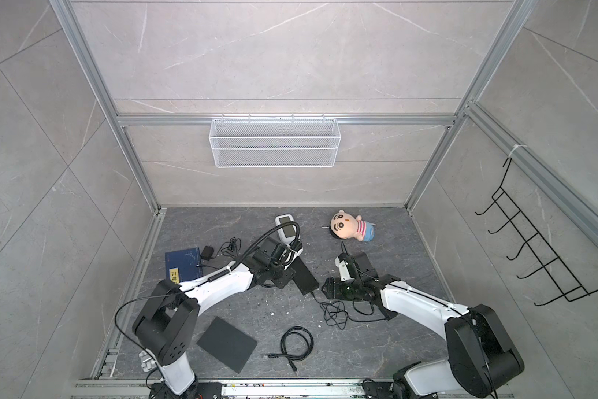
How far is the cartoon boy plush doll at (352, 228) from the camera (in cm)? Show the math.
True span ~ 18.2 cm
Opposite edges: (330, 221), (375, 234)
Span in the image = sqrt((375 - 330)**2 + (234 - 221)**2) = 47 px
Focal length ~ 270 px
Distance = focal length * true span / span in the image = 270 * 18.2 / 47 = 104.6 cm
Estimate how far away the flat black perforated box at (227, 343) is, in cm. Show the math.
True span ~ 16.0 cm
Opposite edges: (206, 329), (248, 357)
Span in the image = sqrt((248 - 206)**2 + (357 - 329)**2) = 50 px
Distance = focal length * true span / span in the image = 270 * 16.0 / 50 = 86.4 cm
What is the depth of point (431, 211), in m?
1.139
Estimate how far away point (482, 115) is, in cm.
83.4
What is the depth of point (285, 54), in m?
0.793
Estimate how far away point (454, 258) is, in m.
0.991
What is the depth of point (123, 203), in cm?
101.5
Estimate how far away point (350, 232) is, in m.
1.059
